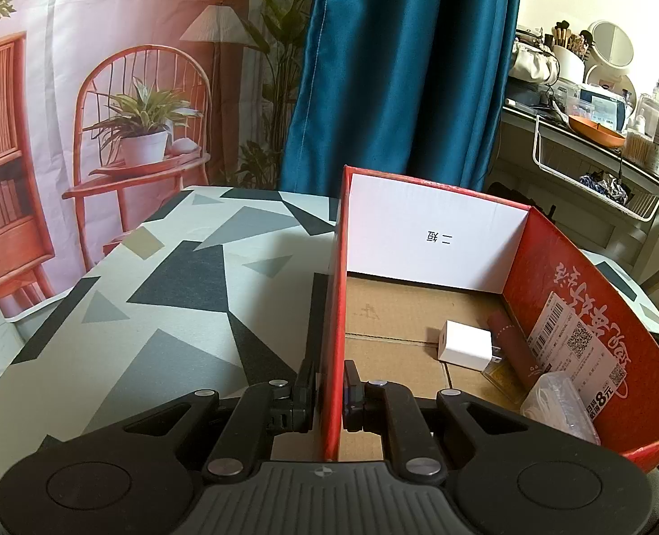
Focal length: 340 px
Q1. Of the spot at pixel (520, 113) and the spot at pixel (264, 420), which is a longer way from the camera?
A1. The spot at pixel (520, 113)

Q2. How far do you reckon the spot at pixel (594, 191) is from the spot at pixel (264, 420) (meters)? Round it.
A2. 0.81 meters

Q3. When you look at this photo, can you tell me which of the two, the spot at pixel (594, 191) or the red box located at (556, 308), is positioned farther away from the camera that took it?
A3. The spot at pixel (594, 191)

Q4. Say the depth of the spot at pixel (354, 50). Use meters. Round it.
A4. 0.48 meters

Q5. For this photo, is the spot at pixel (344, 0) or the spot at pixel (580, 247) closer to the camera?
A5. The spot at pixel (344, 0)

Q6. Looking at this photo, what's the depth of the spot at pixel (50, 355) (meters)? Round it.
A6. 0.23 meters

